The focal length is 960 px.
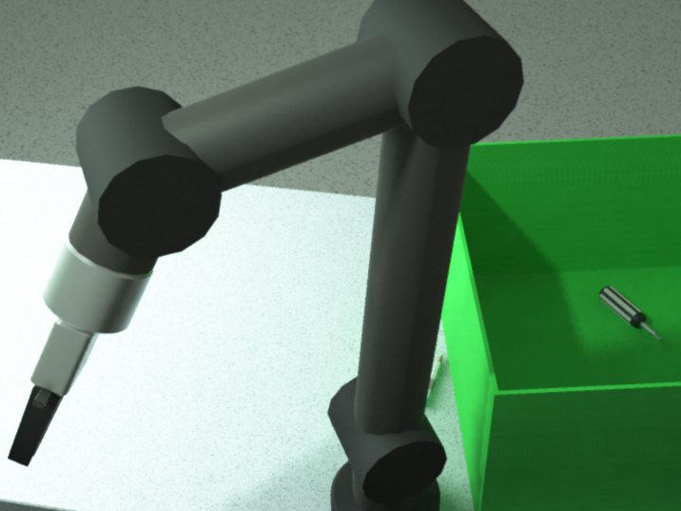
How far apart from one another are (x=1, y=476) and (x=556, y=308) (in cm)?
71.3

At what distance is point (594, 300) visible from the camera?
1.27m

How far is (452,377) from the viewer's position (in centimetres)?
117.7

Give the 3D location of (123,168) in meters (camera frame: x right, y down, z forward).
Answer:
(-0.147, -0.059, 0.651)

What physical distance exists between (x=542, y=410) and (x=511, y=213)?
407 millimetres

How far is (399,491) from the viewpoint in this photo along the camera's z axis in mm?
943

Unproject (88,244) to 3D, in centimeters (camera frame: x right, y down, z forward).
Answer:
(-18.3, -0.8, 70.2)

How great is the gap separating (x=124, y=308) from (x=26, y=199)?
0.83 meters

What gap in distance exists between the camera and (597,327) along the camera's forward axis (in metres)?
1.24

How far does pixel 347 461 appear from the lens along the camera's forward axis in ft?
3.46

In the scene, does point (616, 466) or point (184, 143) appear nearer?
point (184, 143)

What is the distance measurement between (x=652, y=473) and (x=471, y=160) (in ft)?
1.42

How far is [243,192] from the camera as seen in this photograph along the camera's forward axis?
1479mm

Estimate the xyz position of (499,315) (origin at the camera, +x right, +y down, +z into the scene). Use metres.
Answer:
(0.209, 0.078, 1.258)

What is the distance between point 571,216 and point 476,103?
0.62 m

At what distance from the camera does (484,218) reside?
1.25 meters

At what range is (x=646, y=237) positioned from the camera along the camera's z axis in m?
1.28

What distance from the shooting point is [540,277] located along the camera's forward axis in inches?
51.63

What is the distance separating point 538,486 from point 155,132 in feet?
1.79
